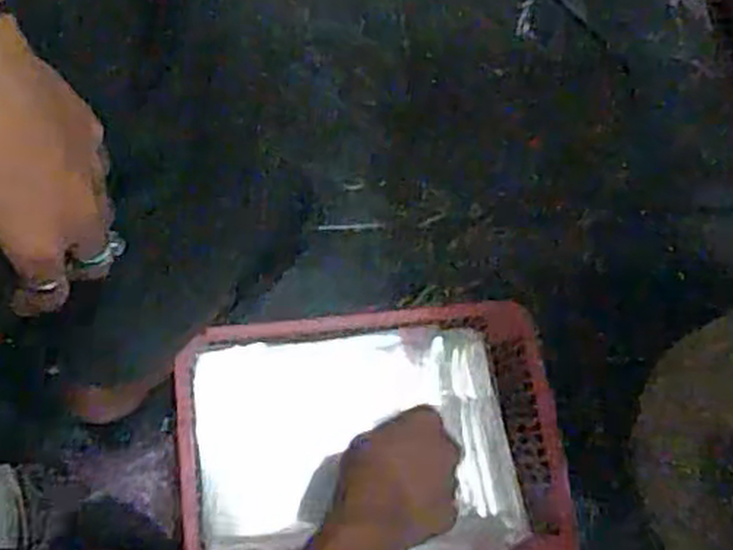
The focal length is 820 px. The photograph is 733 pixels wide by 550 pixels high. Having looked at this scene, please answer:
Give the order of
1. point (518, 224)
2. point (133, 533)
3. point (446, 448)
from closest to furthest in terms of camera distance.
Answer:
point (446, 448) → point (133, 533) → point (518, 224)

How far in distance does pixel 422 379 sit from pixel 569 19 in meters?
0.405

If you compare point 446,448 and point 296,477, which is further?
point 296,477

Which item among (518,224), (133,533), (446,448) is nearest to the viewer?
(446,448)

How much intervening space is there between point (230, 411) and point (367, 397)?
0.346ft

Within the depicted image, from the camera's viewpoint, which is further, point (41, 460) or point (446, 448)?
point (41, 460)

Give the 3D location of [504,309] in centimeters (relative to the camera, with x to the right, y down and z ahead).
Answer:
(10.7, 2.6, 66.3)

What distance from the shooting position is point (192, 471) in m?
0.607

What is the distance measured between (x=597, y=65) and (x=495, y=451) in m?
0.393

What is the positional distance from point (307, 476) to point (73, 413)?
187 millimetres

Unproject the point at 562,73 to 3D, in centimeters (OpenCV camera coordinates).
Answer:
(18.9, -19.6, 80.5)

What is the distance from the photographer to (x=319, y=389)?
2.090 feet

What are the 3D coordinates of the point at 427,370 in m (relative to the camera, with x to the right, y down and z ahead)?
(0.046, 0.073, 0.649)

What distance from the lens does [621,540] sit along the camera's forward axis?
2.192 feet

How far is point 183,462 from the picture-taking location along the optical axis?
0.609m

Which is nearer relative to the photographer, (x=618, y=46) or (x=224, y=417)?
(x=224, y=417)

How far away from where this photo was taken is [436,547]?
2.083 ft

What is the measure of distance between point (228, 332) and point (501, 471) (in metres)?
0.233

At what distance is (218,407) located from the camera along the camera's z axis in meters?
0.624

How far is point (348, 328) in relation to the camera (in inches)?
25.44

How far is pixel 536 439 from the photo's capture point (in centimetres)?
66.4

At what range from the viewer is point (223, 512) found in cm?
59.9

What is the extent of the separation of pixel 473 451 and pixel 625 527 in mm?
132
